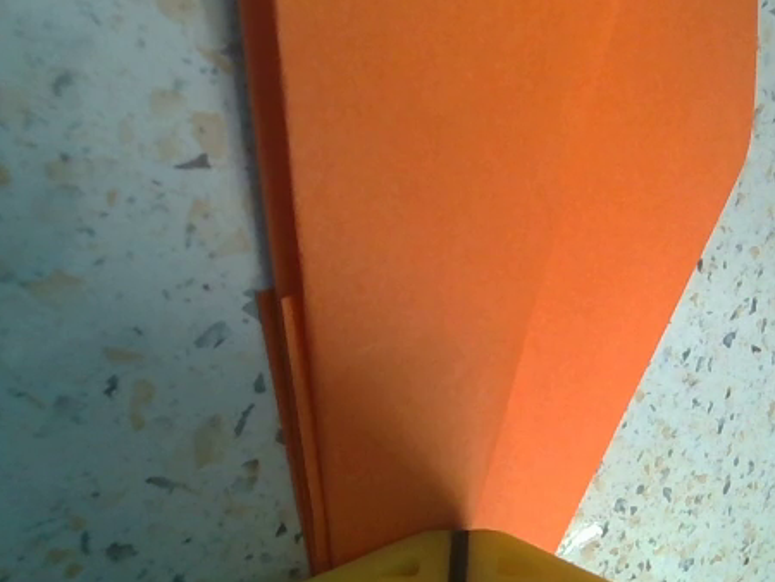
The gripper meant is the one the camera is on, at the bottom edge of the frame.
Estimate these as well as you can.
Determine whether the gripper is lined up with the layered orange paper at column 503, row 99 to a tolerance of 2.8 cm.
no
